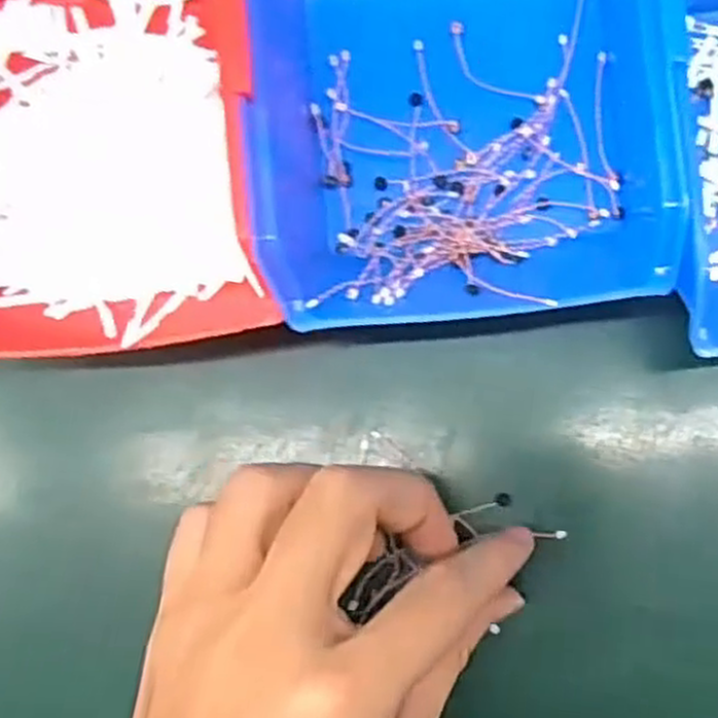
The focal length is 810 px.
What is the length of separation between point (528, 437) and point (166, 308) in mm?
128

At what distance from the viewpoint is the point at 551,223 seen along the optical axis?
0.925 feet

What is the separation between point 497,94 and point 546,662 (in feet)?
0.691

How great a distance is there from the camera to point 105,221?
1.015 ft

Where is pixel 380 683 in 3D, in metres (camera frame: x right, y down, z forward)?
(0.006, 0.079, 0.197)

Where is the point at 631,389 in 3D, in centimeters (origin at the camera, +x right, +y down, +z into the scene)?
(10.0, 1.0, 28.1)

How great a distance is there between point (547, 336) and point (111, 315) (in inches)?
5.60

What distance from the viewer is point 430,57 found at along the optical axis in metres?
0.298

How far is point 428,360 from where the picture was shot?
29.5cm

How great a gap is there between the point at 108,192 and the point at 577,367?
0.173 m

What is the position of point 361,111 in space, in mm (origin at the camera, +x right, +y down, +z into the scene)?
(5, -87, 300)

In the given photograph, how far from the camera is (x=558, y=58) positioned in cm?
28.9

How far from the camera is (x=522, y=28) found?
294mm

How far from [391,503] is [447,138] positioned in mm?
138

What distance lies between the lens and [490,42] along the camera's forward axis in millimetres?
295

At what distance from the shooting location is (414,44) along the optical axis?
29.9 cm

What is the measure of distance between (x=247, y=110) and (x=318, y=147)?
0.058 m

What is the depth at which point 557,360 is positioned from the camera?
28.8 cm
